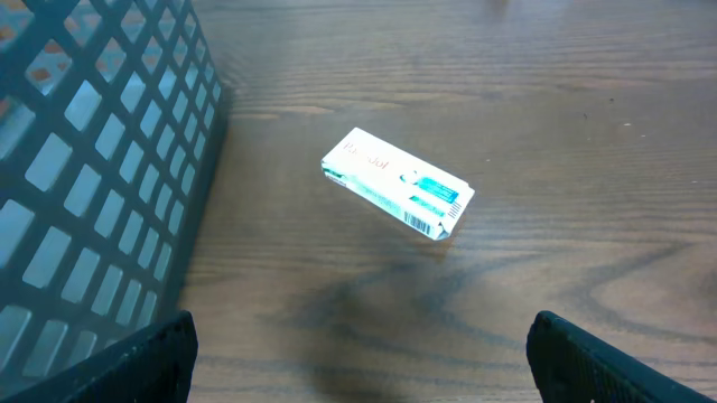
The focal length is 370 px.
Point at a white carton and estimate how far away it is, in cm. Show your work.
Location: (419, 194)
Edge pixels: (380, 207), (411, 155)
Size in pixels = √((411 − 380)² + (207 − 155)²) = 61 px
True size ≈ 5.4 cm
Distance from the camera = focal length × true size / size in pixels = 370 × 5.4 / 61 = 32.8 cm
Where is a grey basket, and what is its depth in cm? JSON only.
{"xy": [113, 121], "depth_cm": 20.3}
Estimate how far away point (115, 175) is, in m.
0.205
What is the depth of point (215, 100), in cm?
34.8
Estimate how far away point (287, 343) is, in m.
0.274
